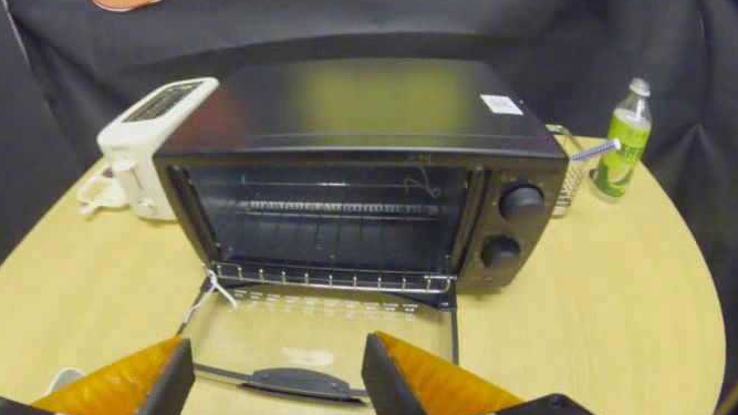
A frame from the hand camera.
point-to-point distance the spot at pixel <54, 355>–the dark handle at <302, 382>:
0.284 m
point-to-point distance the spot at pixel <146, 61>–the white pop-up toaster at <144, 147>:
0.413 m
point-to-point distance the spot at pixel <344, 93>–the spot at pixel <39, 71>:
0.838 m
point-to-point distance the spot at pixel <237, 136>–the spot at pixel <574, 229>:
0.426 m
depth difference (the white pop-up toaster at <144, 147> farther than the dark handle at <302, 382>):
0.078 m
